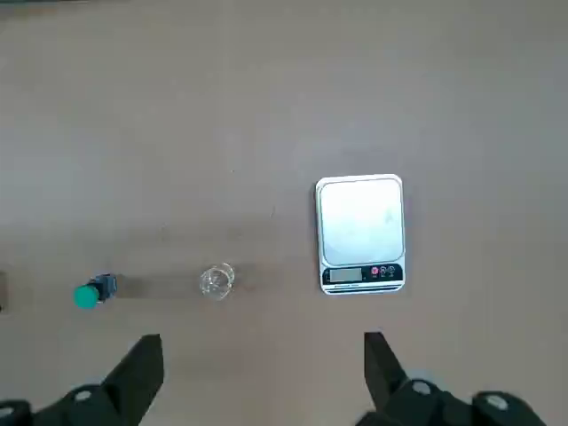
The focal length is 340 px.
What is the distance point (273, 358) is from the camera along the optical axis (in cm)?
62.3

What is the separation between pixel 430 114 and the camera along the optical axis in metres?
0.588

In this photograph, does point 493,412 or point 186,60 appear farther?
point 186,60

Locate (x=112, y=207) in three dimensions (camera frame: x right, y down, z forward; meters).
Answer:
(-0.304, -0.013, 0.601)

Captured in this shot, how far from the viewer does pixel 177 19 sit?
575mm

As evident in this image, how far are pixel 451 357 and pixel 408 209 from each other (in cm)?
28.3

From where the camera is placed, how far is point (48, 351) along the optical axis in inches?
24.48

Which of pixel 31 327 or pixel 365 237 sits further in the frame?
pixel 31 327

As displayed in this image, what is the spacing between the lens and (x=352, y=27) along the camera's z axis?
577mm

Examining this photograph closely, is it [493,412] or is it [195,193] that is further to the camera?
[195,193]

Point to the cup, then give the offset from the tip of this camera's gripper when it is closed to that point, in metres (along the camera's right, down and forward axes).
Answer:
(216, 280), offset (-0.114, 0.064, 0.456)

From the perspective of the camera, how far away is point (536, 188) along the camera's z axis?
0.599m

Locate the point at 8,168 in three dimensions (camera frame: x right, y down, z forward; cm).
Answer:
(-48.3, -8.1, 59.5)

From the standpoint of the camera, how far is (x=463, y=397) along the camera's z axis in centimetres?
62.8

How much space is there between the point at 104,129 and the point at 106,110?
0.032m

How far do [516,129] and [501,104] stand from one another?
5.0cm

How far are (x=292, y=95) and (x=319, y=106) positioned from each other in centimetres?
4.9

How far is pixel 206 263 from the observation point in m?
0.610
